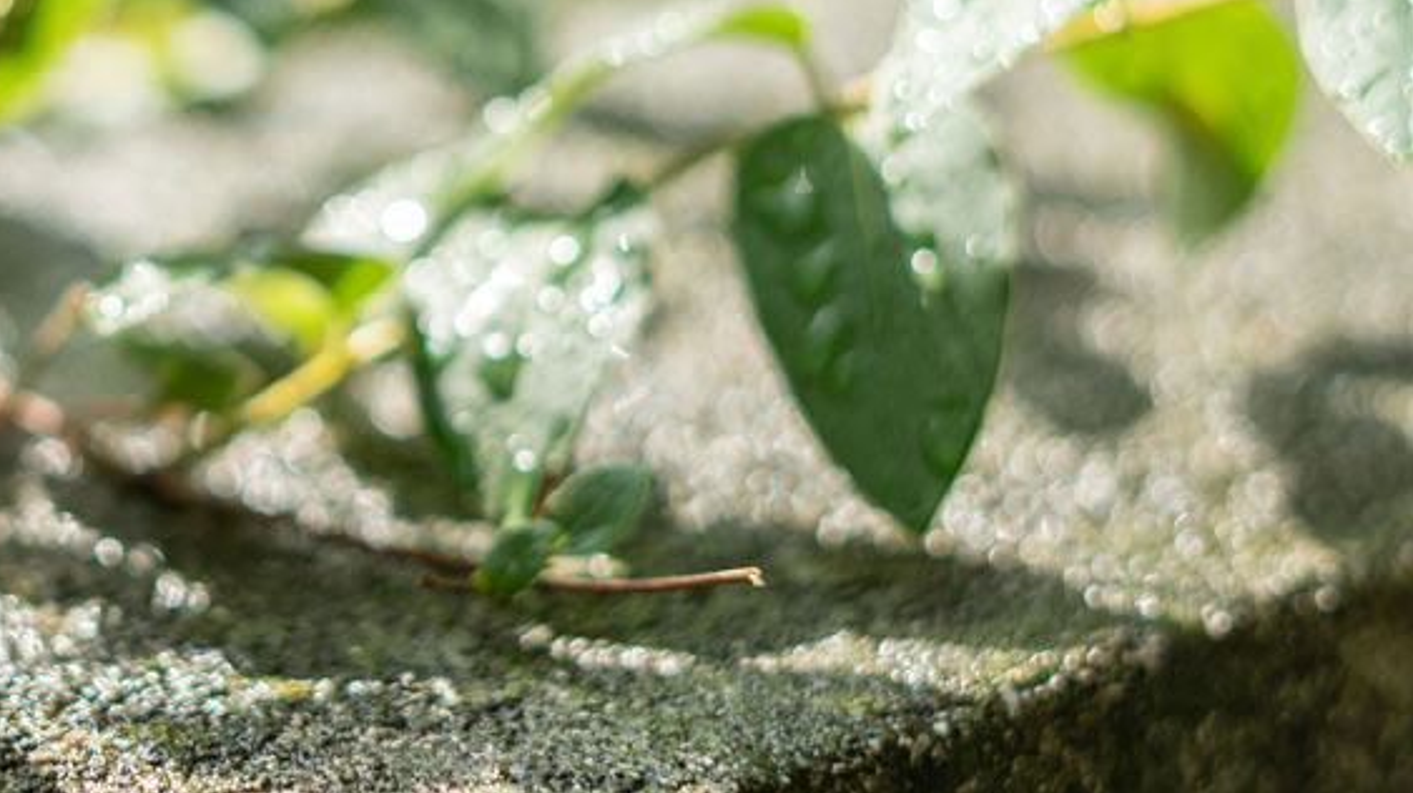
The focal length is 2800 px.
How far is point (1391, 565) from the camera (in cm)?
28.8
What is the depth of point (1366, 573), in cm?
28.6
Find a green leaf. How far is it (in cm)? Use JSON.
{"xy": [882, 292], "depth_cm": 26.5}
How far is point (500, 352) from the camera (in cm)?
27.1
